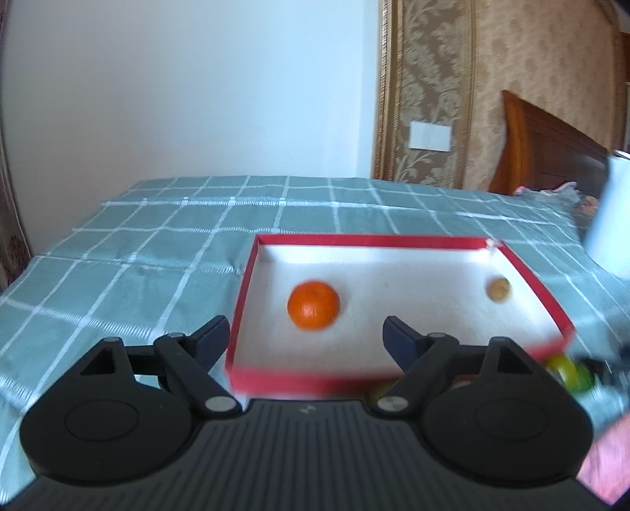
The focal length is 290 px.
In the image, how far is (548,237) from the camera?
1.476 ft

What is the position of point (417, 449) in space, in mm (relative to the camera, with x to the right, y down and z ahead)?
(22, 39, 45)

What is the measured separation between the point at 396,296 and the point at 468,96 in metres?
0.93

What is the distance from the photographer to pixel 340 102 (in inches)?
32.23

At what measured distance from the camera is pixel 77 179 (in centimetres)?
69.6

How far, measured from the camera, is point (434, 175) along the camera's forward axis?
0.93m

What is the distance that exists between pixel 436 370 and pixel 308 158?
0.87 metres

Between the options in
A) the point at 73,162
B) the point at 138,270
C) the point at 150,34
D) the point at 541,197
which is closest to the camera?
the point at 138,270

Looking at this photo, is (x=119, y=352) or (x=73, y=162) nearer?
(x=119, y=352)

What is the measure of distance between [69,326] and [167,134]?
679 mm

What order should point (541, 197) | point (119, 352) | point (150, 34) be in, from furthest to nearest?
point (541, 197), point (150, 34), point (119, 352)

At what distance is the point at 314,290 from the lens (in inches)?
9.29

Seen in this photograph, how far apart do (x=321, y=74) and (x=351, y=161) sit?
29.9 cm

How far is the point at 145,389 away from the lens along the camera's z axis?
0.193ft

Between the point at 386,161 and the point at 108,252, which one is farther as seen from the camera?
the point at 386,161

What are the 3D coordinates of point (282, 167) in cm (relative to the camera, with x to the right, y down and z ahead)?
(-7.6, -24.9, 87.4)

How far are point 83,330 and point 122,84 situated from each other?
0.75 meters

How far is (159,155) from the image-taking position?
757 mm

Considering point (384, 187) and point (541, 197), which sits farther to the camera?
point (541, 197)

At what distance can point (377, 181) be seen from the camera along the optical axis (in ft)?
2.10

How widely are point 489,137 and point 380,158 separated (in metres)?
0.58

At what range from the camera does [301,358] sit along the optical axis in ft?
0.71

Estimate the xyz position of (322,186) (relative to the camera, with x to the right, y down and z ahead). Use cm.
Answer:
(3.1, -12.7, 59.7)
